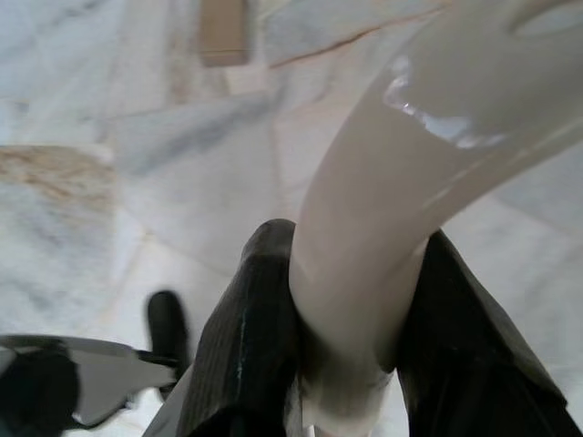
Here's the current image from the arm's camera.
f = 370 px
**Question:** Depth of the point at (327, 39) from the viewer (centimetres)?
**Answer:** 70.0

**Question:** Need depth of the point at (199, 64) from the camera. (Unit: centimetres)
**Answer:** 71.7

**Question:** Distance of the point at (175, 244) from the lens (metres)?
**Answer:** 0.691

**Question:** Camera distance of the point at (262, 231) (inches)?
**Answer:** 3.3

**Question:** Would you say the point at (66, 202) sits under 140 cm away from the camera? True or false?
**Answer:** true

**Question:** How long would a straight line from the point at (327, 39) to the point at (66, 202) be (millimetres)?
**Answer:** 595

